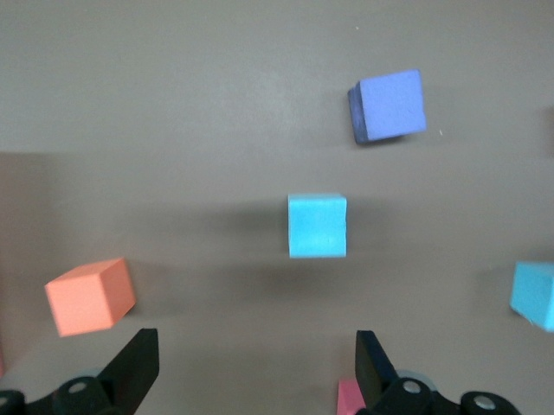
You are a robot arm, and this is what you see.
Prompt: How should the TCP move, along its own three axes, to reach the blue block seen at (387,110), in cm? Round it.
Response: It's 12 centimeters to the right, 15 centimeters up and 18 centimeters forward.

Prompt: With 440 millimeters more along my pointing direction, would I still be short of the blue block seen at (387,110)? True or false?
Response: False.

